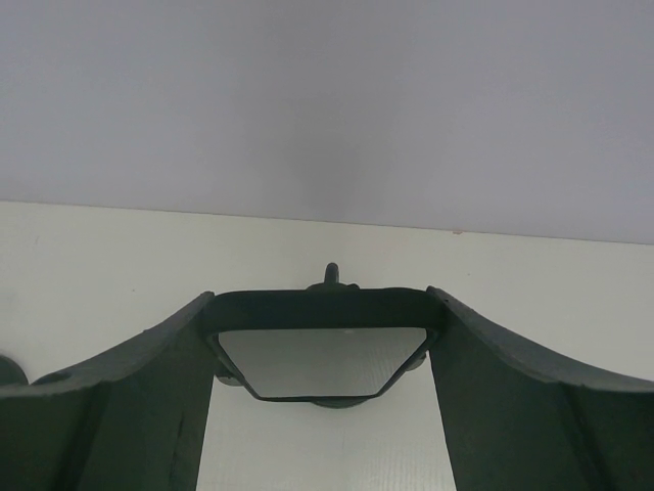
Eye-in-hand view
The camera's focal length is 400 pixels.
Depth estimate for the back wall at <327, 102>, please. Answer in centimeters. approximately 28.9 cm
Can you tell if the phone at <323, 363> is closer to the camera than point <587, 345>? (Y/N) Y
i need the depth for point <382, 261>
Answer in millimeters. approximately 421 mm
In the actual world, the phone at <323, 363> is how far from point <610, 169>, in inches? approximately 12.4 in
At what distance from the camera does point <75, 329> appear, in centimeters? approximately 39.3 cm
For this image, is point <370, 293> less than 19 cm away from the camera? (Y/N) Y
